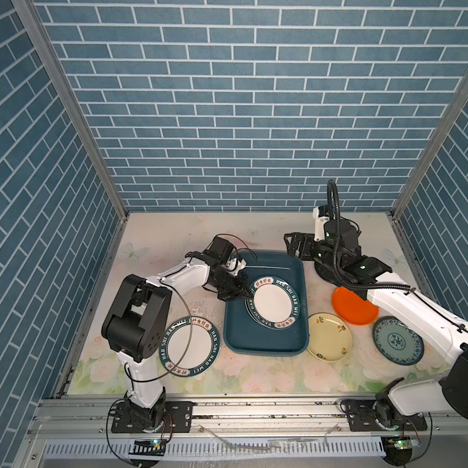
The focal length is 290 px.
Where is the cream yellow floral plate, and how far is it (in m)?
(331, 338), 0.890 m
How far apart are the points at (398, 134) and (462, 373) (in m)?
0.838
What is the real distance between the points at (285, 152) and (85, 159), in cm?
71.6
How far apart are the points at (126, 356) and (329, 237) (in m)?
0.469
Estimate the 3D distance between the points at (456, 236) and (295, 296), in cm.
54.8
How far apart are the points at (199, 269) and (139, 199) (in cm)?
72.4
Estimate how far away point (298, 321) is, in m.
0.907
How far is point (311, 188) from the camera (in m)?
1.185
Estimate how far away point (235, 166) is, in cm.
111.5
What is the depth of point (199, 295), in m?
0.987
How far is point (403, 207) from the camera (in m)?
1.248
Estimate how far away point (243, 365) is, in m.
0.843
